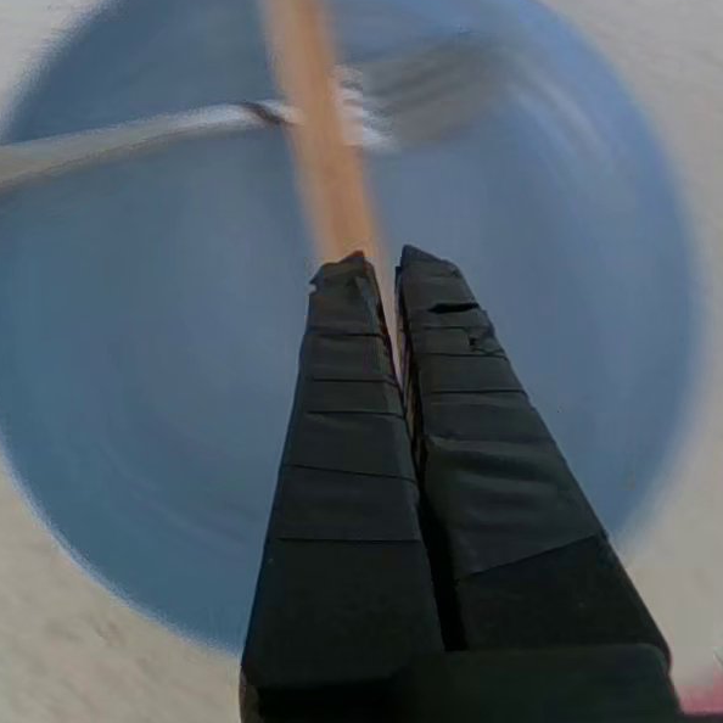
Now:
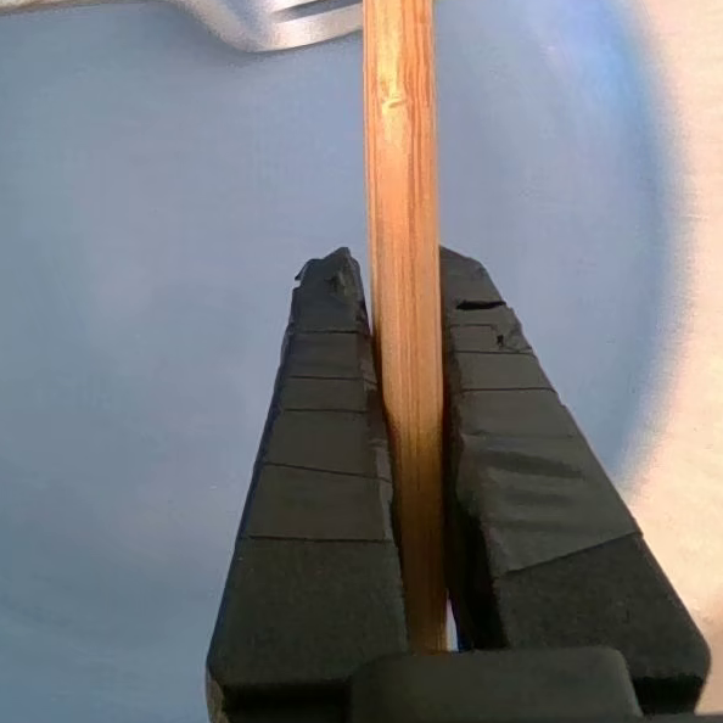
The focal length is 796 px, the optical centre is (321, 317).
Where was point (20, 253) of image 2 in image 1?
[201, 291]
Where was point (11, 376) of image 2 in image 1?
[196, 375]
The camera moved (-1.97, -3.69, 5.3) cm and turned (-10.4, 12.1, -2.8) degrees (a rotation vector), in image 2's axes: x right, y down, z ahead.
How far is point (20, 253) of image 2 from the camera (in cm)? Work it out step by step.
In image 1: (201, 291)
Lens distortion: small
With the camera's turn undone = (201, 291) rotated by (10.4, -12.1, 2.8) degrees = (20, 127)
Disparity in y = 127 - 253 = -126 px
Pixels from centre = 127 - 317 = -190 px
Depth = (focal length × move down - pixels from centre × move ahead) / disparity = (796 × (-3.69) - (-190) × 5.3) / (-126) = (-2937.24 - (-1007)) / (-126) = -1930.24 / (-126) = 15.3 cm
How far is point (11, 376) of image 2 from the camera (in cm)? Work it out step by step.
In image 1: (196, 375)
Lens distortion: small
With the camera's turn undone = (196, 375) rotated by (10.4, -12.1, 2.8) degrees = (14, 218)
Disparity in y = 218 - 376 = -158 px
Pixels from centre = 218 - 317 = -99 px
Depth = (focal length × move down - pixels from centre × move ahead) / disparity = (796 × (-3.69) - (-99) × 5.3) / (-158) = (-2937.24 - (-524.7)) / (-158) = -2412.54 / (-158) = 15.3 cm
